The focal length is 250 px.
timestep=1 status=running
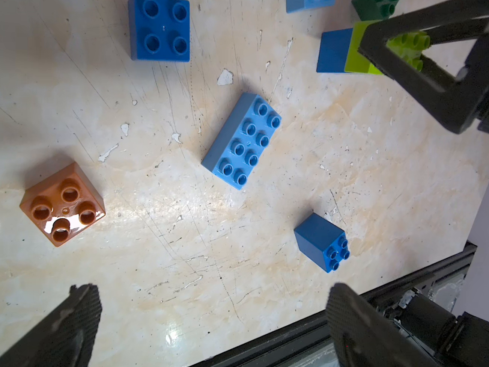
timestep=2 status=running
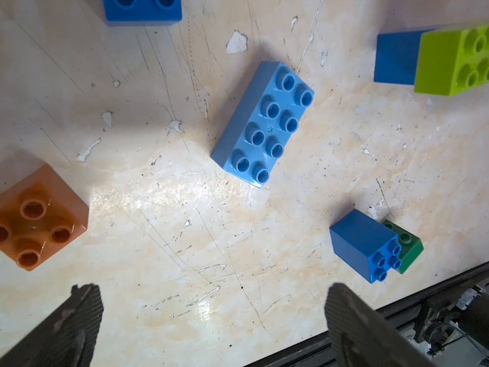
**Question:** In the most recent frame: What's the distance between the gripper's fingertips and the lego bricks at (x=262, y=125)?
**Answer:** Roughly 86 millimetres

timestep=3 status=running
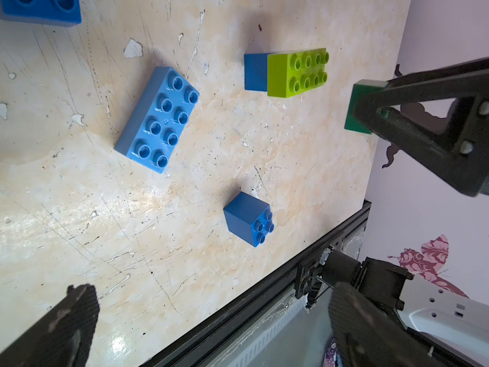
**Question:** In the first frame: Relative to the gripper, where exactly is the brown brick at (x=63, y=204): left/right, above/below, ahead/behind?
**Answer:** Left: 82 millimetres, then up: 4 millimetres, then forward: 51 millimetres

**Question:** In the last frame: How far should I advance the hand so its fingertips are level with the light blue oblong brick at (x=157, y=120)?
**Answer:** Roughly 98 millimetres

